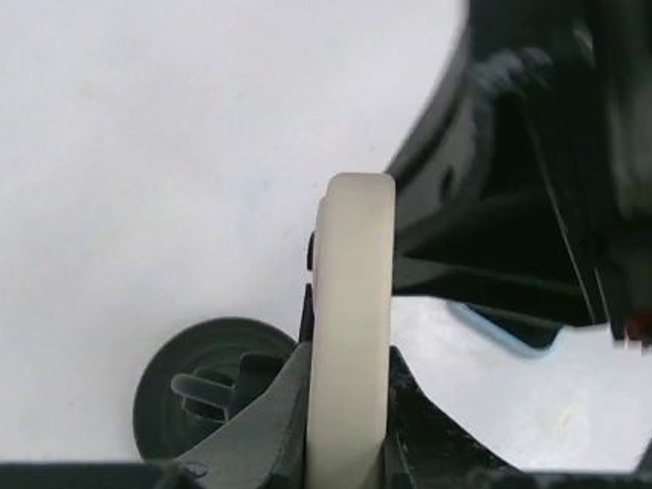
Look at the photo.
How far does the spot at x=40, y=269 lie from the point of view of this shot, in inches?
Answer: 14.9 in
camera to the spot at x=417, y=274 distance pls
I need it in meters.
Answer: 0.171 m
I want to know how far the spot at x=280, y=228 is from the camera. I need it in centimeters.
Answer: 38.7 cm
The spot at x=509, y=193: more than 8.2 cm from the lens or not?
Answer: yes
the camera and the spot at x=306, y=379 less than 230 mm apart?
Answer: yes
